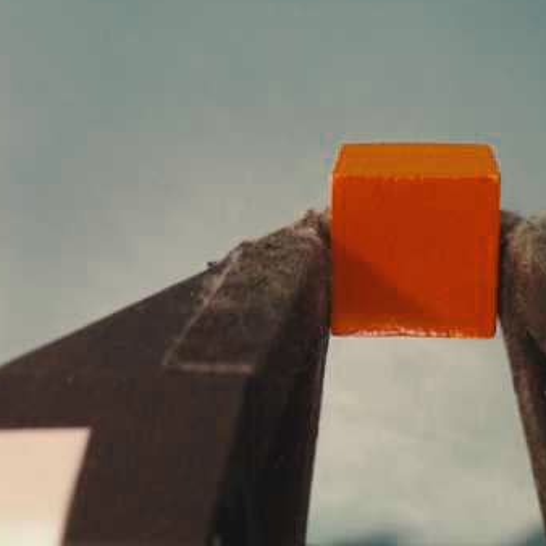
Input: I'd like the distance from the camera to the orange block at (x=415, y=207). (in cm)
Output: 13.3 cm
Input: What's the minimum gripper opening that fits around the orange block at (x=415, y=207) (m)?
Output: 0.021 m
